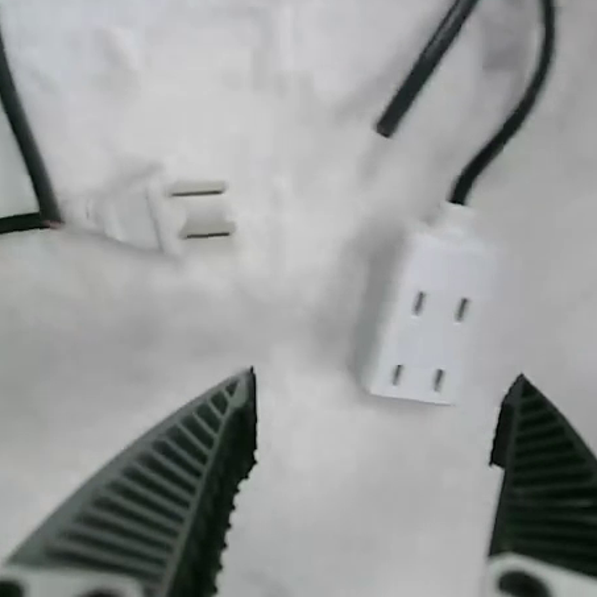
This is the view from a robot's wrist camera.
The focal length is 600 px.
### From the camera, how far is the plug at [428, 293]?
Measured from the camera, the plug at [428, 293] is 0.167m away.

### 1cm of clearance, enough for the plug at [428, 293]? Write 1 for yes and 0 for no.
0

